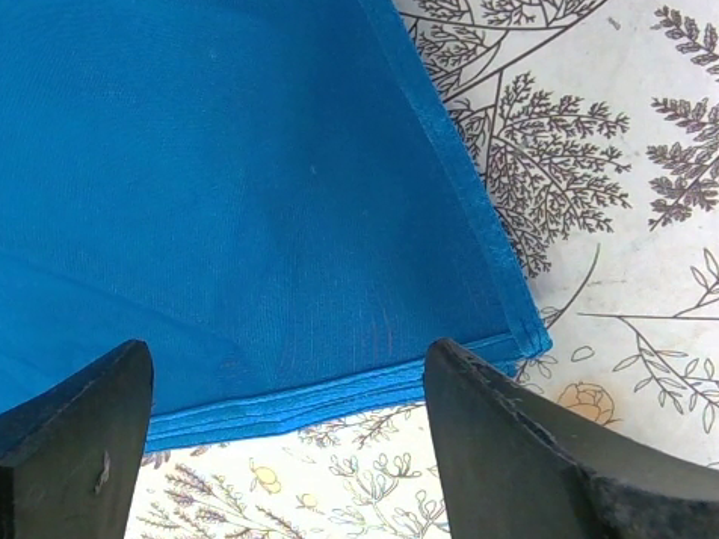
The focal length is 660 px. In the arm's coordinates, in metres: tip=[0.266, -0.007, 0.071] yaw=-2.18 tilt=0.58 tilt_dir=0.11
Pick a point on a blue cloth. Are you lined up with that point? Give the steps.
Blue cloth: pixel (46, 129)
Where the gripper would land: (373, 244)
Error right in the picture ≈ -0.124 m
Error up in the picture ≈ 0.026 m
Picture right, in the arm's axes = (cos(yaw), sin(yaw)) = (cos(-2.18), sin(-2.18)) = (-0.572, -0.820)
Picture up, in the arm's axes = (-sin(yaw), cos(yaw)) = (0.820, -0.572)
Move = error right × picture right + error up × picture up = -0.124 × (-0.572, -0.820) + 0.026 × (0.820, -0.572) = (0.092, 0.087) m
New position = tip + move = (0.266, -0.007) + (0.092, 0.087) = (0.358, 0.080) m
Distance to move = √(0.092² + 0.087²) = 0.127 m
Lined up (within 0.02 m)? 0.127 ≥ 0.02, so no
